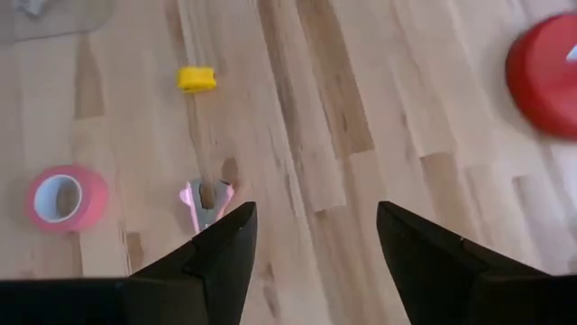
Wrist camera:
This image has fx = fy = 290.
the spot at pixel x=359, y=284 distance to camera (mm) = 286
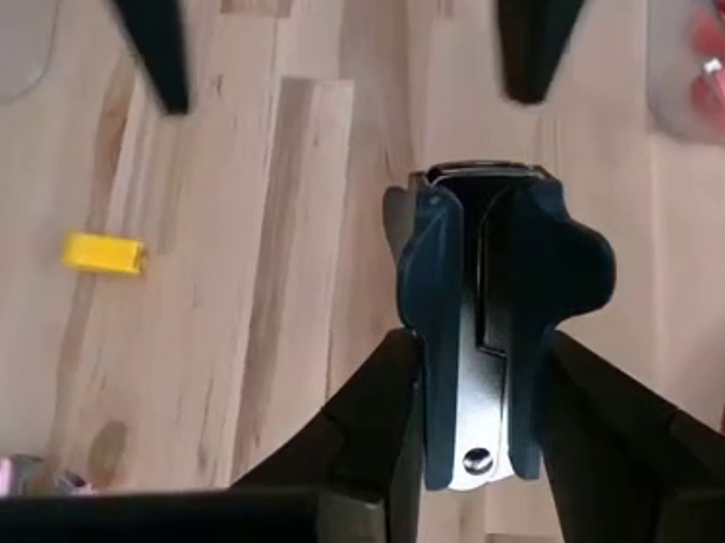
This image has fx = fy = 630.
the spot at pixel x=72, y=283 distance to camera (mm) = 363
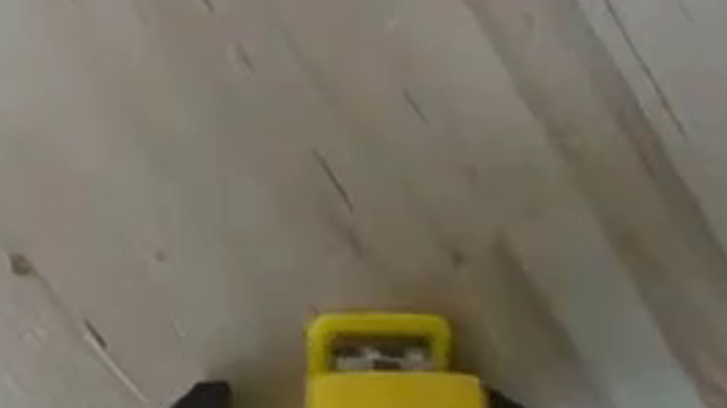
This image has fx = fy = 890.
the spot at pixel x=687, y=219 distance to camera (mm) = 100
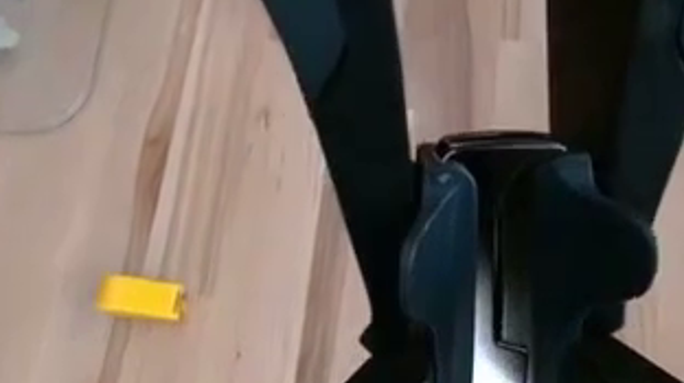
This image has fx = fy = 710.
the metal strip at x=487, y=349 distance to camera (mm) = 95
